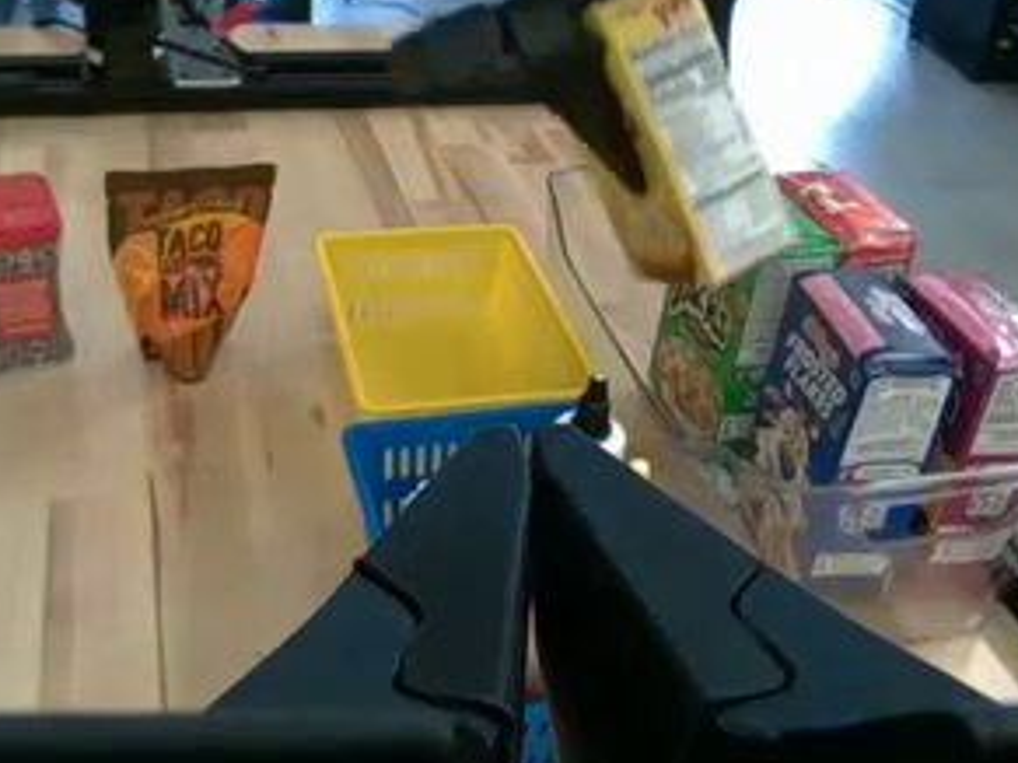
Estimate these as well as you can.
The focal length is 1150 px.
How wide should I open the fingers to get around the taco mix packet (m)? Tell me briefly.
Roughly 0.068 meters.
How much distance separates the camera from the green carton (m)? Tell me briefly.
About 0.531 meters from the camera.
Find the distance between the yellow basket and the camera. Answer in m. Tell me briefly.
Estimated at 0.628 meters.
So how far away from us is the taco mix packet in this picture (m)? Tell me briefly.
0.546 meters or so.
